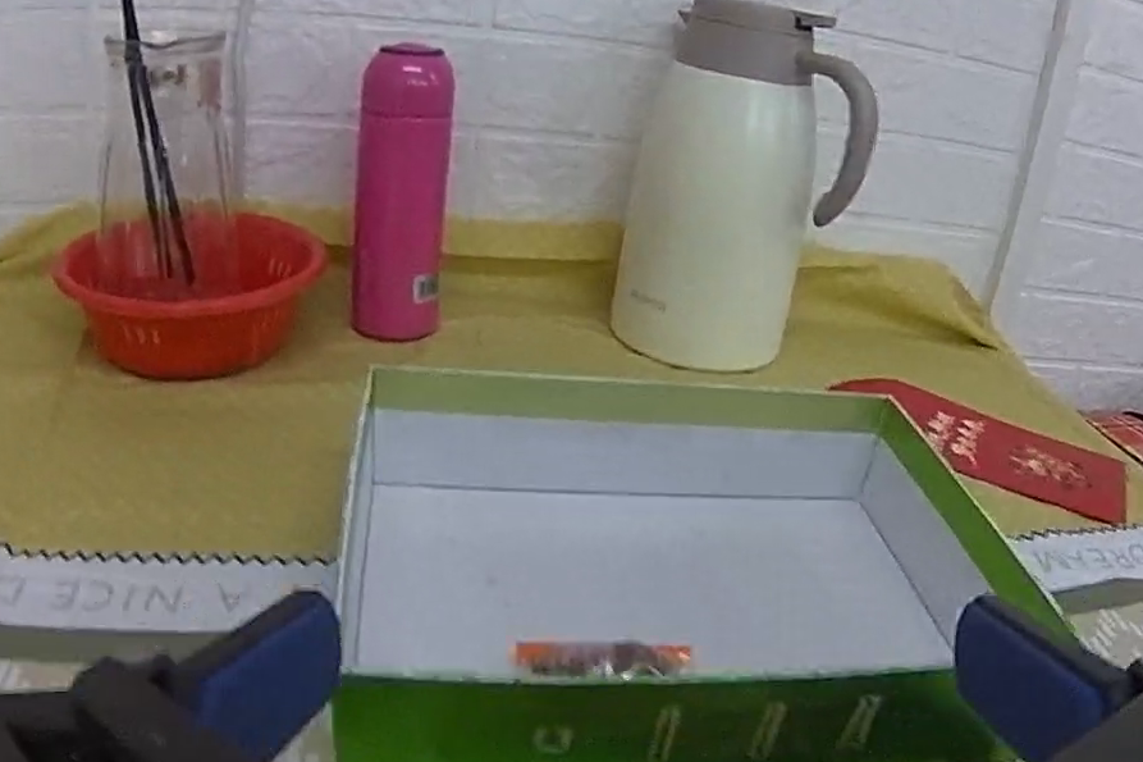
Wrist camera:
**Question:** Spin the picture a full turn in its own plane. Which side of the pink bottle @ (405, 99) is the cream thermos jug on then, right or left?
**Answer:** Right

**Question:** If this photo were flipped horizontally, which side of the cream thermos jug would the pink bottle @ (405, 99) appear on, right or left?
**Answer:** Right

